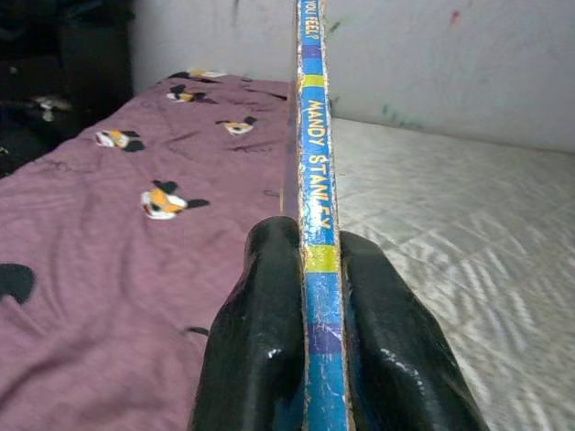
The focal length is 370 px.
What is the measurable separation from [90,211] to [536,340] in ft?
2.524

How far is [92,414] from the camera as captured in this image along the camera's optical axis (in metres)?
0.339

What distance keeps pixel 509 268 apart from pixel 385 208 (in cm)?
27.3

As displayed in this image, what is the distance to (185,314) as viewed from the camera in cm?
49.8

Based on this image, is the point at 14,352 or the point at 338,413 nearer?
the point at 338,413

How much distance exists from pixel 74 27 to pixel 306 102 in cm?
121.0

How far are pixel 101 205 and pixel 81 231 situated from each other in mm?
83

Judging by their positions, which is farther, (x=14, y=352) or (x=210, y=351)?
(x=14, y=352)

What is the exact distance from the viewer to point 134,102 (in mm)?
1175

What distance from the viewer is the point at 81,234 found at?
62.1cm

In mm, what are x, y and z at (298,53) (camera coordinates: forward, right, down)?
(121, 4, -52)

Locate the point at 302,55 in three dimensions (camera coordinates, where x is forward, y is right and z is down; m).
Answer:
(0.118, 0.005, -0.051)

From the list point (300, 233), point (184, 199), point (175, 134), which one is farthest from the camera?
point (175, 134)

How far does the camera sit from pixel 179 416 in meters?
0.363

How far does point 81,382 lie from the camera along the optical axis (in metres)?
0.356

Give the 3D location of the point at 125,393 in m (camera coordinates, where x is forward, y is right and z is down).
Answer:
(0.359, -0.155, 0.171)

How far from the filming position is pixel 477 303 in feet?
2.029

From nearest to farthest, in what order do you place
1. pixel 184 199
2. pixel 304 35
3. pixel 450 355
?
pixel 450 355
pixel 304 35
pixel 184 199

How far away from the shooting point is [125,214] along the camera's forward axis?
68.0cm

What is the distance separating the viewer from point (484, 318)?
0.589 metres

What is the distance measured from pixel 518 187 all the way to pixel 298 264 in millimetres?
1183

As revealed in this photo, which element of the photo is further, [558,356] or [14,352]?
[558,356]

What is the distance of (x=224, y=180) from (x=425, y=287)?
46.7cm
